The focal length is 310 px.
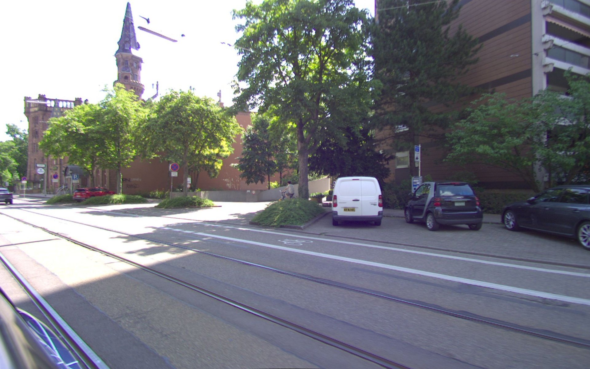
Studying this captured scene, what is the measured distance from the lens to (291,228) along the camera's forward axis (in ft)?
34.6

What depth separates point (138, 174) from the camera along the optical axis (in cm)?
4106

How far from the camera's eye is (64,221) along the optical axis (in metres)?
13.8

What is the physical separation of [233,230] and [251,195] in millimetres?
35928

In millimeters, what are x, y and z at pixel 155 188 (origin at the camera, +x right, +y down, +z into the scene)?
(-18391, 618, 41812)

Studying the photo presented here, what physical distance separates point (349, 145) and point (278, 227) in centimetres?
841

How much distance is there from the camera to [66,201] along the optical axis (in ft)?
107

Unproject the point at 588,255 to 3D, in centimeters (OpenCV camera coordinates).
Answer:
(612, 143, 629)

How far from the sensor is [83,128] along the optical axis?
90.0 ft

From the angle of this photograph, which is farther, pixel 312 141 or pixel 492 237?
pixel 312 141

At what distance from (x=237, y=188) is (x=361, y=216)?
37257 millimetres

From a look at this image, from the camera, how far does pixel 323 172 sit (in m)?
18.5

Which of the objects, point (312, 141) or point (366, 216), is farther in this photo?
point (312, 141)

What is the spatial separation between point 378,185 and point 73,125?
93.3 ft

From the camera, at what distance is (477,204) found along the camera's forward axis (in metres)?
9.33

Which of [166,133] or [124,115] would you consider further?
[124,115]

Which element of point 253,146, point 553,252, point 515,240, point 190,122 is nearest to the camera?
point 553,252

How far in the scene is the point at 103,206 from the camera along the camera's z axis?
27066 mm

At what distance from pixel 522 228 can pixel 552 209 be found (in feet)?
5.37

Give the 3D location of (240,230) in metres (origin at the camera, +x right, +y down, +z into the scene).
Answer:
(-1.70, 1.57, 10.50)

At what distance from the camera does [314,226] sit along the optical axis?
11.0 meters

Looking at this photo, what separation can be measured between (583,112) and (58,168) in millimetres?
67796

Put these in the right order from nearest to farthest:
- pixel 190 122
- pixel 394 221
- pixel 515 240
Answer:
pixel 515 240 → pixel 394 221 → pixel 190 122
